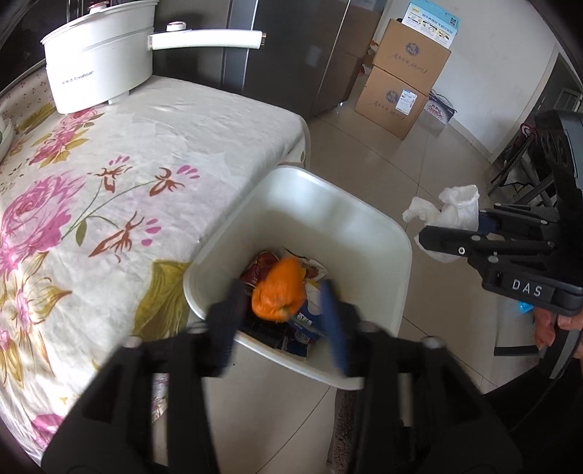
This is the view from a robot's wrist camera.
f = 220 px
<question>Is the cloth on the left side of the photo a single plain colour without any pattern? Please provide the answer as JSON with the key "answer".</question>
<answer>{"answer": "no"}</answer>
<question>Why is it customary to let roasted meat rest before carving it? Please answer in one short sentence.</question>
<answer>Resting helps the meat retain its juices when it is carved.</answer>
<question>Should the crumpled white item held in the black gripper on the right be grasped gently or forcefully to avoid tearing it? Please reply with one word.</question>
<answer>Gently</answer>
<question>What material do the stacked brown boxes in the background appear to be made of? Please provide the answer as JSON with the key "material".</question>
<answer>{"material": "cardboard"}</answer>
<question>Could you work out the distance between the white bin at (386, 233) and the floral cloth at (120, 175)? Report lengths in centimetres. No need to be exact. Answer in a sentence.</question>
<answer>The floral cloth at (120, 175) lies at a distance from the white bin at (386, 233) of about 33 centimeters.</answer>
